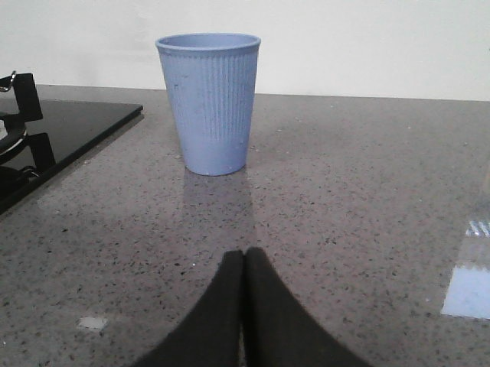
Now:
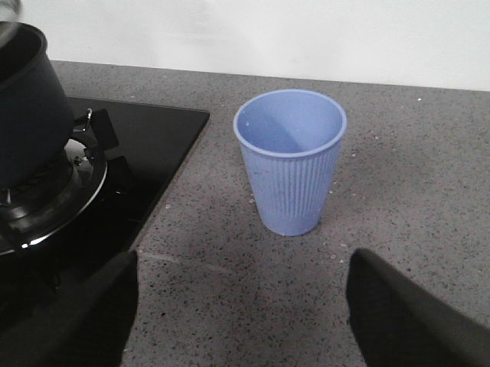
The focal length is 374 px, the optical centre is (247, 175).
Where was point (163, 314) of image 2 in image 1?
[65, 230]
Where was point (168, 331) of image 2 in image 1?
[68, 241]
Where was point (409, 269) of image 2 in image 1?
[329, 190]
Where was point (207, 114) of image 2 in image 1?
[140, 106]
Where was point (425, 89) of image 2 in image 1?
[341, 96]
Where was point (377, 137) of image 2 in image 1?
[300, 120]
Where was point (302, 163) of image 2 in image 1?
[220, 61]
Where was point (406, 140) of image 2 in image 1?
[326, 122]
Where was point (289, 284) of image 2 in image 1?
[210, 204]
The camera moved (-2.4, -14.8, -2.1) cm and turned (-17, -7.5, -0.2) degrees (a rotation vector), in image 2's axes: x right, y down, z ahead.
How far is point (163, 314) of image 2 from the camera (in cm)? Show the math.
Match in image 1: (65, 230)
Lens distortion: small
With the camera's turn undone = (65, 230) rotated by (17, 7.5, 0.2) degrees = (122, 118)
Parallax in y = 118 - 314 = -196 px
Pixels from centre = 118 - 175 = -57 px
Depth = (focal length * move down - pixels from centre * move ahead) / parallax = (374 * (-14.8) - (-57) * (-2.1)) / (-196) = (-5535.2 - 119.7) / (-196) = -5654.9 / (-196) = 28.9 cm
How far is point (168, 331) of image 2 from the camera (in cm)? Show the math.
Match in image 1: (68, 241)
Lens distortion: small
With the camera's turn undone = (68, 241) rotated by (17, 7.5, 0.2) degrees = (126, 128)
Parallax in y = 128 - 331 = -203 px
Pixels from centre = 128 - 175 = -47 px
Depth = (focal length * move down - pixels from centre * move ahead) / parallax = (374 * (-14.8) - (-47) * (-2.1)) / (-203) = (-5535.2 - 98.7) / (-203) = -5633.9 / (-203) = 27.8 cm
